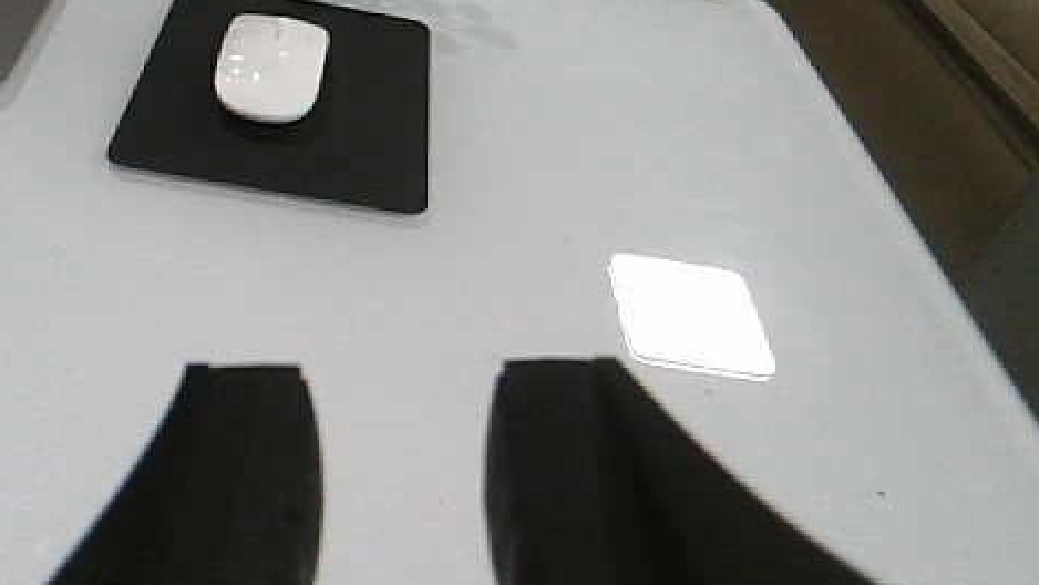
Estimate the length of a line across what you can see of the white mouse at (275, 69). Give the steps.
Actual span ≈ 5.7 cm
Edges: (217, 58), (319, 78)
Span in pixels = √((319 − 217)² + (78 − 58)²) = 104 px
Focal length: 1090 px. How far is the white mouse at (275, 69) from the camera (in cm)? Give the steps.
Distance from the camera = focal length × actual span / span in pixels = 1090 × 5.7 / 104 = 59.7 cm
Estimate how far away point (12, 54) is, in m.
0.59
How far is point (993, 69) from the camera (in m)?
1.13
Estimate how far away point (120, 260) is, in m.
0.49
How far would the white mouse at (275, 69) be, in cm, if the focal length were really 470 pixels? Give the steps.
Distance from the camera = focal length × actual span / span in pixels = 470 × 5.7 / 104 = 25.8 cm
